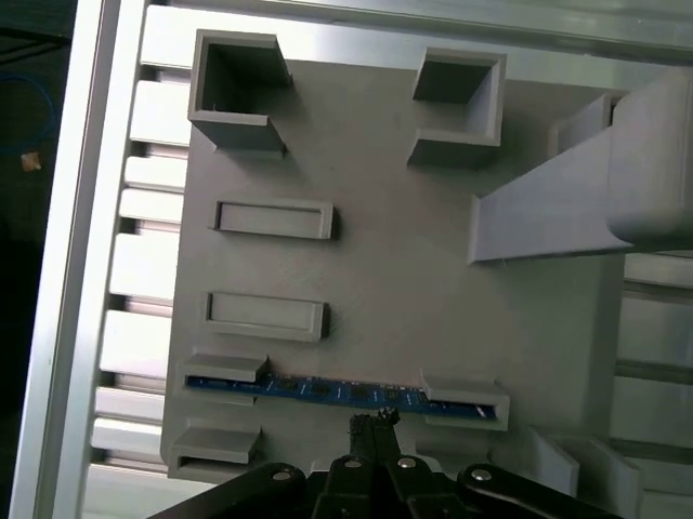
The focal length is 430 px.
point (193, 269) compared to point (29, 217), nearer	Point (193, 269)
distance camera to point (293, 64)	21.1 cm
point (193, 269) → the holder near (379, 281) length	9.1 cm
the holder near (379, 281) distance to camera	20.8 cm
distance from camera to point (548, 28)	21.5 cm
